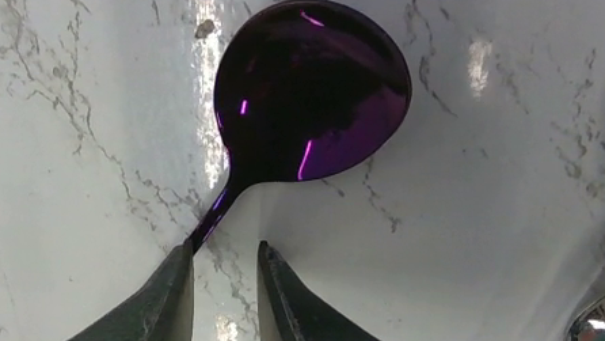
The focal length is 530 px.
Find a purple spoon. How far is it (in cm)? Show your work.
Position in the image: (314, 87)
Opposite edges: (234, 36), (311, 178)
Apparent span = sqrt((311 - 234)**2 + (178 - 36)**2) = 162 px
True span ~ 3.8 cm
Distance = focal length * true span / apparent span = 530 * 3.8 / 162 = 12.4 cm
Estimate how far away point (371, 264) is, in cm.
14.4
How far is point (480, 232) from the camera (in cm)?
13.1
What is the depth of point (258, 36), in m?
0.12
